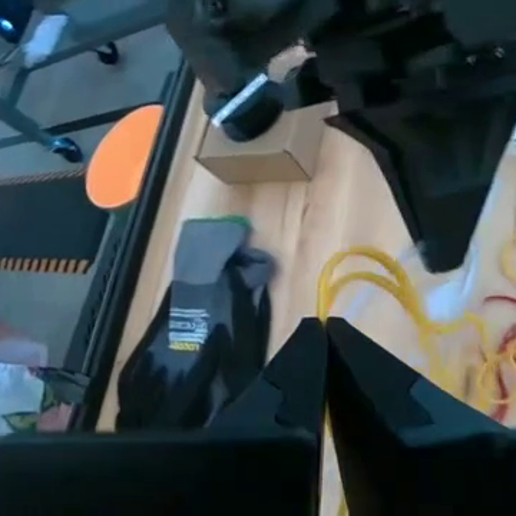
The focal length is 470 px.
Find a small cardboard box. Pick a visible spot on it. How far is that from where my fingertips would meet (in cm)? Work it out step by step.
Where the fingertips would meet: pixel (327, 343), depth ≈ 11.0 cm
Small cardboard box: pixel (275, 158), depth ≈ 40.8 cm
Forward = object depth - fingertip depth = 40.8 - 11.0 = 29.8 cm
Right of the fingertips ≈ -1.7 cm
Down from the fingertips ≈ -11.0 cm
Total distance = √(forward² + right² + down²) = √(29.8² + (-1.7)² + (-11.0)²) = 31.8 cm
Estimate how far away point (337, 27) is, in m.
0.154
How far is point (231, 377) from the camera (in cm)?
37.7
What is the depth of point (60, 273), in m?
1.939
